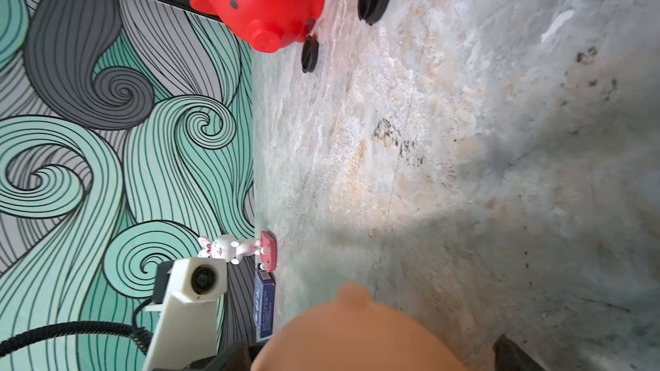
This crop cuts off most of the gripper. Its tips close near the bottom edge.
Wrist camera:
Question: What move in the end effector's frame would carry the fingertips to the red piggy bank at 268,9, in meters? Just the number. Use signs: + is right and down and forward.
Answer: -0.093, -0.132, 0.225

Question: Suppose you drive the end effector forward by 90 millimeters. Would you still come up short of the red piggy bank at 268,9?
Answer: yes

